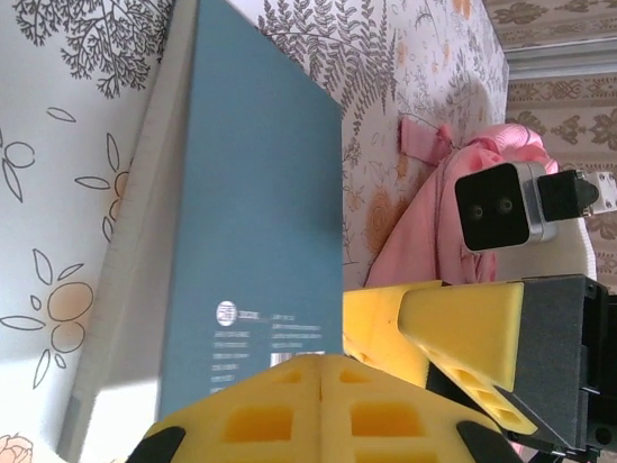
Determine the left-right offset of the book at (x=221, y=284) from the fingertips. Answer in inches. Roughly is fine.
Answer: 1 inch to the left
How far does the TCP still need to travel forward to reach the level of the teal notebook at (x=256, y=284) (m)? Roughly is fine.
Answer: 0.05 meters
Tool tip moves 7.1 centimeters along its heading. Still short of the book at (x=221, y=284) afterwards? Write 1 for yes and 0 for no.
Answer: 0
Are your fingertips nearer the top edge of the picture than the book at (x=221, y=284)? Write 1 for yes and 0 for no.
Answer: 0
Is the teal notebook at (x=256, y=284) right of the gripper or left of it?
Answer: Left
